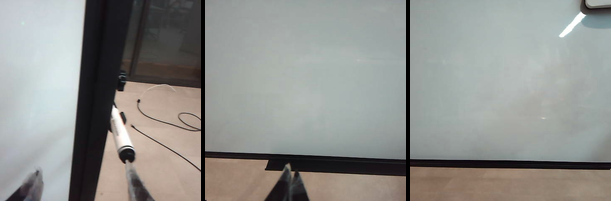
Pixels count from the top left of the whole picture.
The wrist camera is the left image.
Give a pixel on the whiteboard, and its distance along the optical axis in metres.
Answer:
(20, 104), 0.197 metres

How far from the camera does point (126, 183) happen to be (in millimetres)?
1135

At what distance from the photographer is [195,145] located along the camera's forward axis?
1562 millimetres

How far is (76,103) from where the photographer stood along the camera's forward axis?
0.670 feet

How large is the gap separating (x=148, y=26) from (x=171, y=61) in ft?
1.83

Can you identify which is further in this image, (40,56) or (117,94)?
(117,94)

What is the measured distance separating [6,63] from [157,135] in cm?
155.3

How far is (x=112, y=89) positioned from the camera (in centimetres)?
18.4

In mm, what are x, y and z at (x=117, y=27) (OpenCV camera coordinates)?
(14, -59, 154)

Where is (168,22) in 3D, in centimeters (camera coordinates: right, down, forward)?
(75.1, -85.2, 208.9)

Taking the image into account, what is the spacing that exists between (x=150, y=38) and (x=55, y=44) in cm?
216.6

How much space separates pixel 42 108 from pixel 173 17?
2241 mm

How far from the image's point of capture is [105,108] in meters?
0.20

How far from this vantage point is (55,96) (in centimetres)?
19.7

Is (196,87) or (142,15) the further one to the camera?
(196,87)

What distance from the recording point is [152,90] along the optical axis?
2345 millimetres

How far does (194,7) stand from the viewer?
204.5 cm

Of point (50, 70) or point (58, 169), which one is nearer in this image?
point (50, 70)
